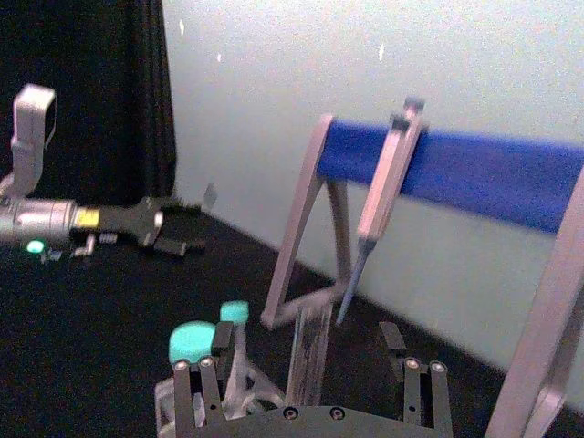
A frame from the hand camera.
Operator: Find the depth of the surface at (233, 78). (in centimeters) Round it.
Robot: 76 centimetres
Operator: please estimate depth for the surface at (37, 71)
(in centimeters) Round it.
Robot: 84 centimetres
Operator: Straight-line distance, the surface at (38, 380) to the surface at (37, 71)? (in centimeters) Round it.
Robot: 77 centimetres
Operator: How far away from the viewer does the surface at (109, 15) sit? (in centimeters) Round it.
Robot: 90 centimetres
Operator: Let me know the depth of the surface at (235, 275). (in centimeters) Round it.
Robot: 61 centimetres
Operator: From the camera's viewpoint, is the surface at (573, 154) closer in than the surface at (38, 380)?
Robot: yes
